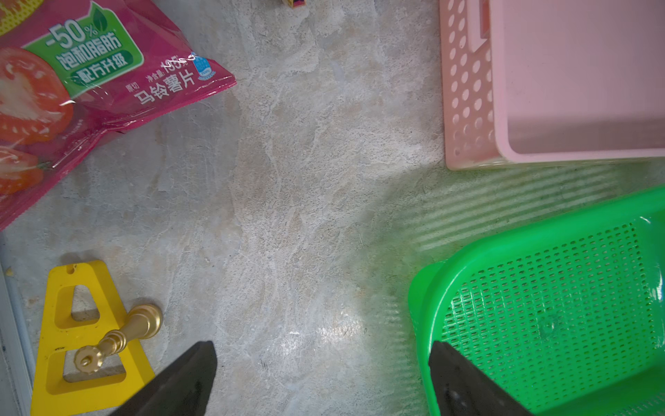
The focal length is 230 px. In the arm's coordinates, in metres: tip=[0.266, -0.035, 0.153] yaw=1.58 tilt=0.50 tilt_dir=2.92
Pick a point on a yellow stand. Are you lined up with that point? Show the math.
Yellow stand: pixel (59, 397)
Spot straight below the gripper: (307, 271)
Error right in the image ~ -0.217 m
Error up in the image ~ -0.094 m
Image right, in the arm's axes = (cos(yaw), sin(yaw)) = (cos(1.58), sin(1.58)) = (-0.009, 1.000)
Image up, in the arm's axes = (-sin(yaw), cos(yaw)) = (-1.000, -0.009)
Move = error right * image right + error up * image up = -0.217 * (-0.009, 1.000) + (-0.094) * (-1.000, -0.009) = (0.096, -0.216) m
Goal = tip + move = (0.266, -0.035) + (0.096, -0.216) = (0.362, -0.251) m
Distance to move = sqrt(0.096**2 + (-0.216)**2) = 0.236 m
Lined up (within 0.02 m)? 0.236 >= 0.02, so no
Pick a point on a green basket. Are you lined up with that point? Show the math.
Green basket: pixel (543, 301)
Spot straight below the gripper: (307, 271)
Error right in the image ~ 0.251 m
Error up in the image ~ -0.033 m
Image right, in the arm's axes = (cos(yaw), sin(yaw)) = (cos(1.58), sin(1.58)) = (-0.009, 1.000)
Image up, in the arm's axes = (-sin(yaw), cos(yaw)) = (-1.000, -0.009)
Move = error right * image right + error up * image up = 0.251 * (-0.009, 1.000) + (-0.033) * (-1.000, -0.009) = (0.031, 0.251) m
Goal = tip + move = (0.266, -0.035) + (0.031, 0.251) = (0.297, 0.216) m
Distance to move = sqrt(0.031**2 + 0.251**2) = 0.253 m
Lined up (within 0.02 m)? 0.253 >= 0.02, so no
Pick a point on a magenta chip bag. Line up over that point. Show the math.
Magenta chip bag: pixel (100, 64)
Spot straight below the gripper: (307, 271)
Error right in the image ~ -0.144 m
Error up in the image ~ 0.149 m
Image right, in the arm's axes = (cos(yaw), sin(yaw)) = (cos(1.58), sin(1.58)) = (-0.009, 1.000)
Image up, in the arm's axes = (-sin(yaw), cos(yaw)) = (-1.000, -0.009)
Move = error right * image right + error up * image up = -0.144 * (-0.009, 1.000) + 0.149 * (-1.000, -0.009) = (-0.148, -0.145) m
Goal = tip + move = (0.266, -0.035) + (-0.148, -0.145) = (0.118, -0.180) m
Distance to move = sqrt((-0.148)**2 + (-0.145)**2) = 0.207 m
Lined up already (within 0.02 m)? 0.207 >= 0.02, so no
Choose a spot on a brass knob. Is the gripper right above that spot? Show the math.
Brass knob: pixel (142, 325)
Spot straight below the gripper: (307, 271)
Error right in the image ~ -0.145 m
Error up in the image ~ -0.037 m
Image right, in the arm's axes = (cos(yaw), sin(yaw)) = (cos(1.58), sin(1.58)) = (-0.009, 1.000)
Image up, in the arm's axes = (-sin(yaw), cos(yaw)) = (-1.000, -0.009)
Move = error right * image right + error up * image up = -0.145 * (-0.009, 1.000) + (-0.037) * (-1.000, -0.009) = (0.038, -0.145) m
Goal = tip + move = (0.266, -0.035) + (0.038, -0.145) = (0.304, -0.180) m
Distance to move = sqrt(0.038**2 + (-0.145)**2) = 0.150 m
Lined up (within 0.02 m)? 0.150 >= 0.02, so no
